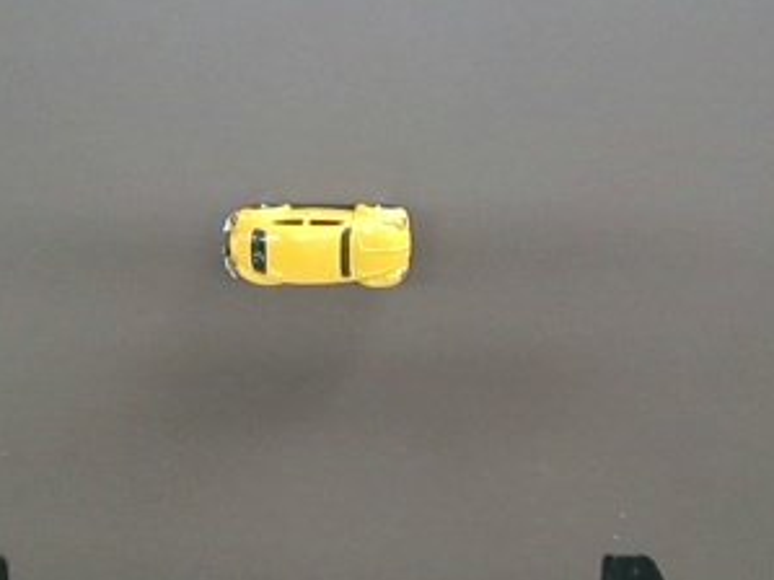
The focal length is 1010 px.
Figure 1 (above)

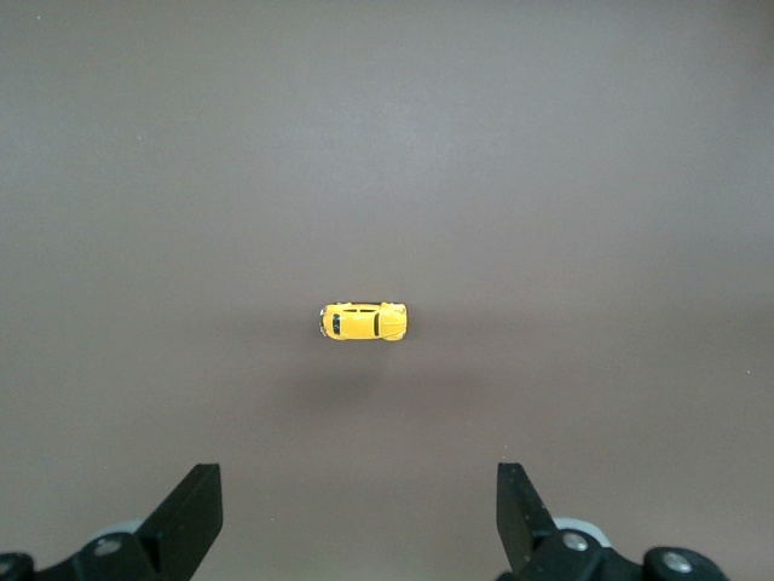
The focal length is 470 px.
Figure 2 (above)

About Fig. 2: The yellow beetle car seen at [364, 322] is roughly 45 mm across.
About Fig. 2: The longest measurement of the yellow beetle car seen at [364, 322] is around 110 mm.
